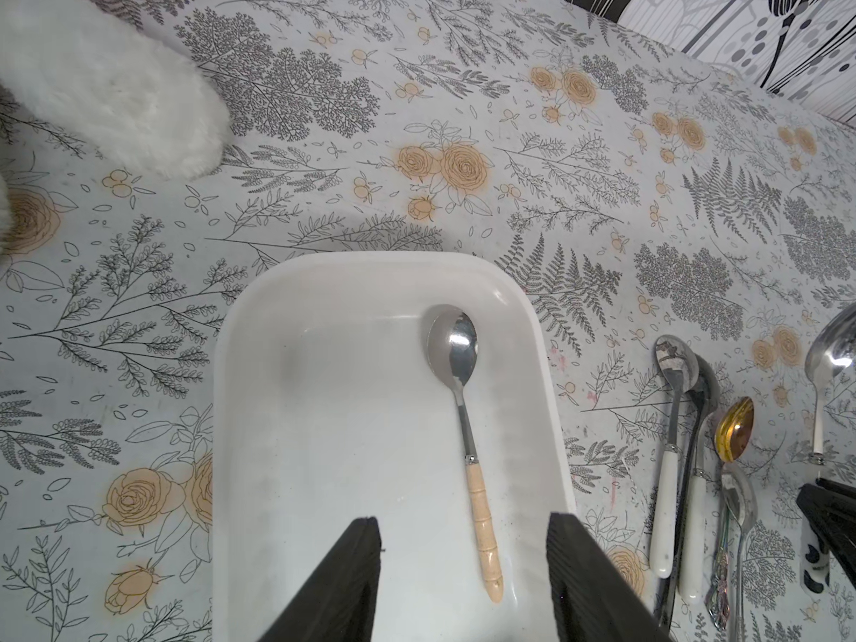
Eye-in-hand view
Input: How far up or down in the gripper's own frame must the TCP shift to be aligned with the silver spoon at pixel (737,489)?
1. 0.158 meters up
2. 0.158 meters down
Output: 2. 0.158 meters down
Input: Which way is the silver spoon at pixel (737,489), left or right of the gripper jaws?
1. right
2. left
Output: 1. right
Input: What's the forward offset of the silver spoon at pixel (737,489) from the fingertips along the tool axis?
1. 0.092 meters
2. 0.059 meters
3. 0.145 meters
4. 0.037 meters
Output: 3. 0.145 meters
